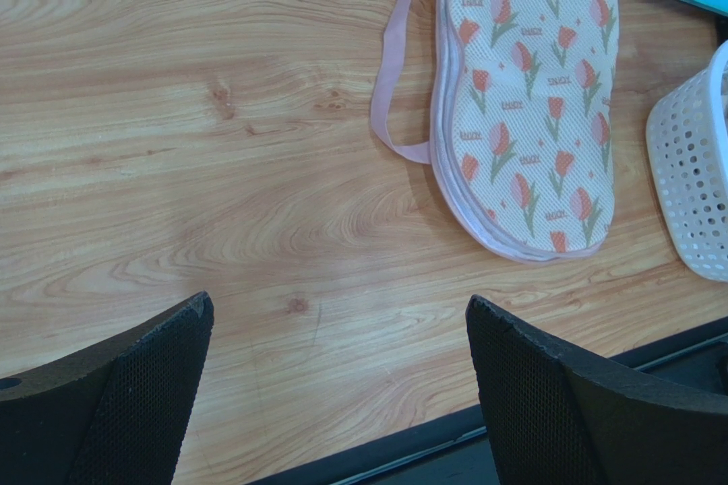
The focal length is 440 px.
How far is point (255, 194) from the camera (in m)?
0.338
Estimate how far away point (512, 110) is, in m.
0.371
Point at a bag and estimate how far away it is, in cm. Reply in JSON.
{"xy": [515, 152], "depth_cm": 37.0}
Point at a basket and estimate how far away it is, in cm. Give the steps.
Pixel: (698, 187)
Edges: (706, 69), (706, 277)
Size in the image = 277 - 69 = 208 px
True size: about 19.4 cm
Depth = focal length * true size / size in the image = 440 * 19.4 / 208 = 41.0 cm
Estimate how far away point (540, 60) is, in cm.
38.6
